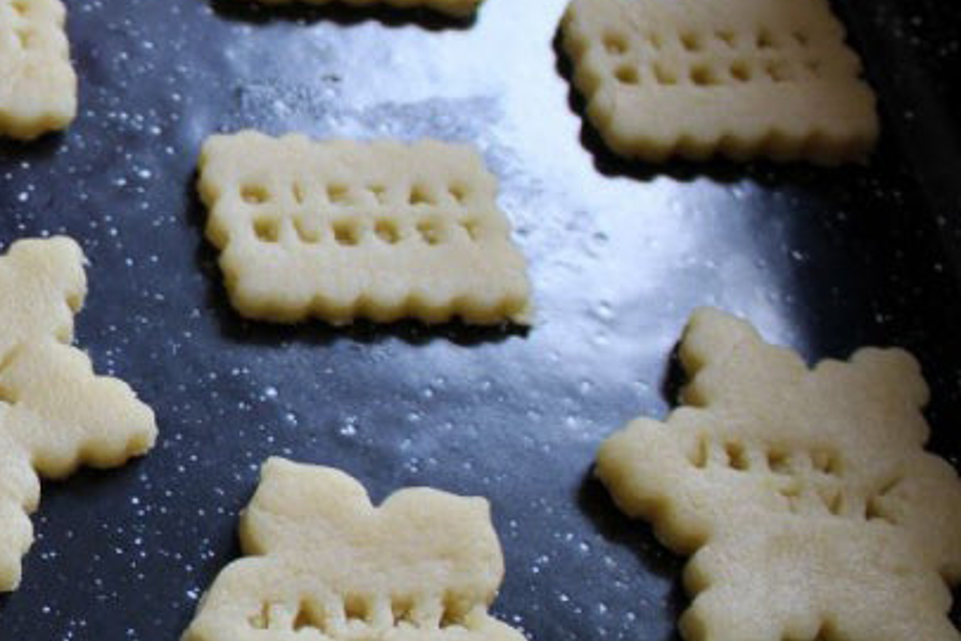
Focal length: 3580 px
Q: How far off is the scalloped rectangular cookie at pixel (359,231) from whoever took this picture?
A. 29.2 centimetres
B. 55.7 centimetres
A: B
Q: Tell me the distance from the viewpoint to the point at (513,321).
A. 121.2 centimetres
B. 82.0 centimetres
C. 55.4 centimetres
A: C
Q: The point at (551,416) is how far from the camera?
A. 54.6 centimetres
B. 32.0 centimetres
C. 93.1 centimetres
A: A
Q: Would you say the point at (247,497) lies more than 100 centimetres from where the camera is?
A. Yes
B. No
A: B
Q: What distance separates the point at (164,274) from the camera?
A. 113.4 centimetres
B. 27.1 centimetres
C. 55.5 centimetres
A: C
